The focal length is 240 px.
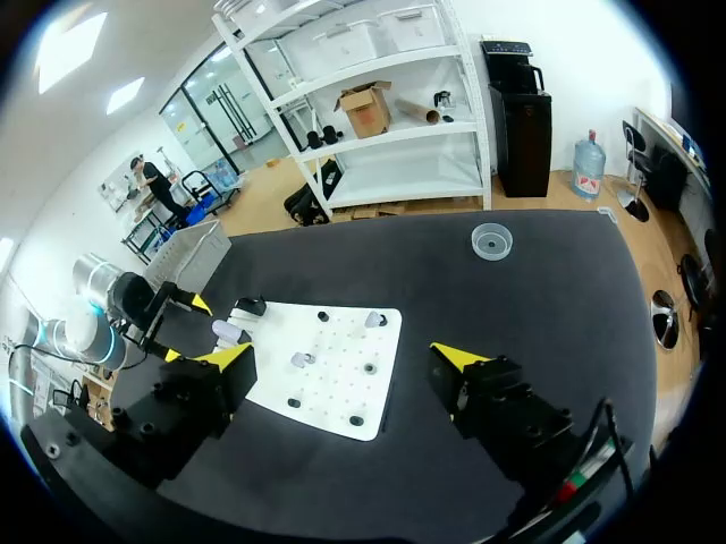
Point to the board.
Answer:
(330, 375)

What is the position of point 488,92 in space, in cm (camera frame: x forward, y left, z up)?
(106.8, -91.3, 113.6)

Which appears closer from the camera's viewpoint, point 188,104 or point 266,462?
point 266,462

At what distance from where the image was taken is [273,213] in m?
2.272

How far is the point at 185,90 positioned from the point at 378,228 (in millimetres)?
3895

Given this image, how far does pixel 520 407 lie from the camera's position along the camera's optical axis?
52 mm

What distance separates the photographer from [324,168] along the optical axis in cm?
189.0

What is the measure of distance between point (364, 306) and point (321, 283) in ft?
0.293

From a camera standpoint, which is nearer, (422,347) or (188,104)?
(422,347)

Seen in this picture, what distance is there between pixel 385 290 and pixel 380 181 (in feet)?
4.884

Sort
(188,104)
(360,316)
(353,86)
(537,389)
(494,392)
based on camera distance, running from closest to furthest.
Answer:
(494,392) < (537,389) < (360,316) < (353,86) < (188,104)

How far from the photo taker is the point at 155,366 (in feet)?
1.266

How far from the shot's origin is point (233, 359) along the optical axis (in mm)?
89

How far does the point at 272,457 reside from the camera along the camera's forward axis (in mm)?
210

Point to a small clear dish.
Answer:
(490, 240)

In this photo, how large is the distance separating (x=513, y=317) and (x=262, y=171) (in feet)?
12.795

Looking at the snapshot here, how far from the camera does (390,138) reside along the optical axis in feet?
3.806

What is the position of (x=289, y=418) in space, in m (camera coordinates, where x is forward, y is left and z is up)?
(0.241, 0.072, -0.187)

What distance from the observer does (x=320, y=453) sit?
202 mm
